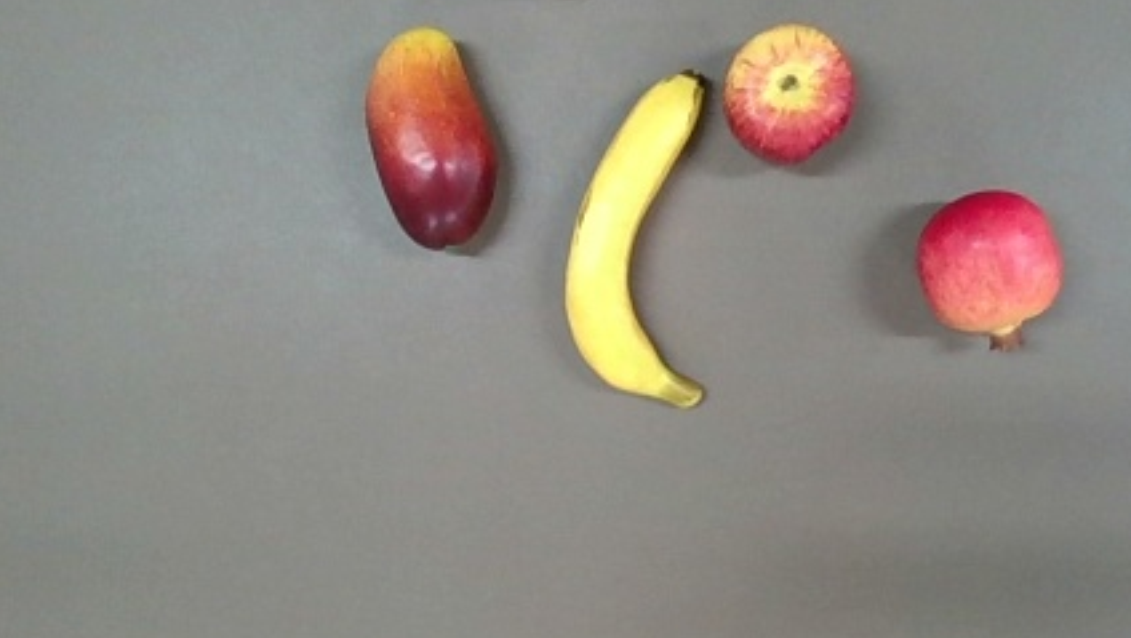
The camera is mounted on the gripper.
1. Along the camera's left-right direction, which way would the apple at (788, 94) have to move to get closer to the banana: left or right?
Left
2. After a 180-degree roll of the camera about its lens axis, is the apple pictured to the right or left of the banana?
Left
